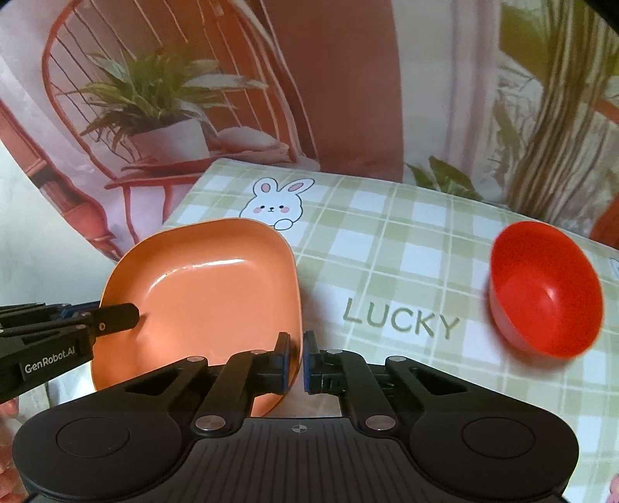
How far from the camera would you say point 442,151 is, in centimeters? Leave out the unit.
28.2

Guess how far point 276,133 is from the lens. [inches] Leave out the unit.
13.7

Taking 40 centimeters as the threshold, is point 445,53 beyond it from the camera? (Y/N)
N.

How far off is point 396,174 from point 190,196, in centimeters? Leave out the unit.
27.9

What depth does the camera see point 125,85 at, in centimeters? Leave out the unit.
28.6

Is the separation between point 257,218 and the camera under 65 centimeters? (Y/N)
Y.

